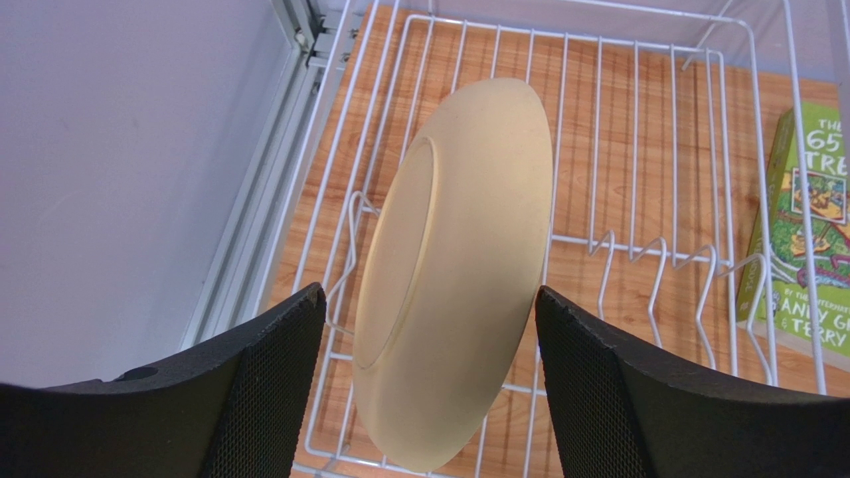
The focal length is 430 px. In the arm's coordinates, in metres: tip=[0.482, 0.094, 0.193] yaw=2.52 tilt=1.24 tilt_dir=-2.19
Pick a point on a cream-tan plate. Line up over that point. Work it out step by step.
Cream-tan plate: at (453, 269)
Going straight down, the gripper lands at: (428, 298)
Gap right in the picture ≈ 0.008 m
Gap up in the picture ≈ 0.002 m
Picture right, in the arm's axes = (cos(yaw), sin(yaw)) = (cos(2.52), sin(2.52)) = (-0.813, 0.582)
Picture up, in the arm's axes = (-sin(yaw), cos(yaw)) = (-0.582, -0.813)
Move = gap right * picture right + gap up * picture up = 0.008 * (-0.813, 0.582) + 0.002 * (-0.582, -0.813) = (-0.008, 0.003) m
New position = tip + move = (0.482, 0.094) + (-0.008, 0.003) = (0.474, 0.097) m
Distance to move = sqrt((-0.008)^2 + 0.003^2) = 0.009 m
Lined up to begin with (within 0.02 m)? 0.009 < 0.02, so yes
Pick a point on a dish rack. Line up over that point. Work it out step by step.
Dish rack: at (659, 178)
Going straight down, the gripper lands at: (428, 298)
Gap right in the picture ≈ 0.186 m
Gap up in the picture ≈ 0.144 m
Picture right, in the arm's axes = (cos(yaw), sin(yaw)) = (cos(2.52), sin(2.52)) = (-0.813, 0.582)
Picture up, in the arm's axes = (-sin(yaw), cos(yaw)) = (-0.582, -0.813)
Move = gap right * picture right + gap up * picture up = 0.186 * (-0.813, 0.582) + 0.144 * (-0.582, -0.813) = (-0.235, -0.009) m
New position = tip + move = (0.482, 0.094) + (-0.235, -0.009) = (0.247, 0.085) m
Distance to move = sqrt((-0.235)^2 + (-0.009)^2) = 0.235 m
Lined up to begin with (within 0.02 m)? 0.235 >= 0.02, so no
